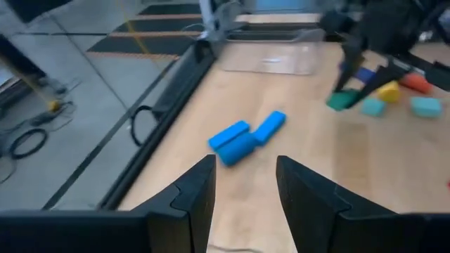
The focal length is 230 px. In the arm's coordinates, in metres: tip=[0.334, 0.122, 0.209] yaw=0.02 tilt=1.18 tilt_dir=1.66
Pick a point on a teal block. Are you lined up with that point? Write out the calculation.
Teal block: at (425, 105)
Going straight down, the gripper lands: below the image
Error right in the image ~ 0.288 m
Error up in the image ~ 0.229 m
Image right, in the arm's axes = (cos(yaw), sin(yaw)) = (cos(0.02), sin(0.02)) = (1.000, 0.020)
Image up, in the arm's axes = (-sin(yaw), cos(yaw)) = (-0.020, 1.000)
Move = error right * image right + error up * image up = 0.288 * (1.000, 0.020) + 0.229 * (-0.020, 1.000) = (0.283, 0.235) m
Goal = tip + move = (0.334, 0.122) + (0.283, 0.235) = (0.617, 0.357) m
Length of the move = sqrt(0.283**2 + 0.235**2) = 0.368 m
Lined up (within 0.02 m)? 0.368 >= 0.02, so no
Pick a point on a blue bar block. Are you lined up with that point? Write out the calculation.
Blue bar block: at (222, 138)
Going straight down, the gripper lands: below the image
Error right in the image ~ -0.050 m
Error up in the image ~ 0.211 m
Image right, in the arm's axes = (cos(yaw), sin(yaw)) = (cos(0.02), sin(0.02)) = (1.000, 0.020)
Image up, in the arm's axes = (-sin(yaw), cos(yaw)) = (-0.020, 1.000)
Move = error right * image right + error up * image up = -0.050 * (1.000, 0.020) + 0.211 * (-0.020, 1.000) = (-0.054, 0.210) m
Goal = tip + move = (0.334, 0.122) + (-0.054, 0.210) = (0.280, 0.332) m
Length of the move = sqrt((-0.054)**2 + 0.210**2) = 0.217 m
Lined up (within 0.02 m)? 0.217 >= 0.02, so no
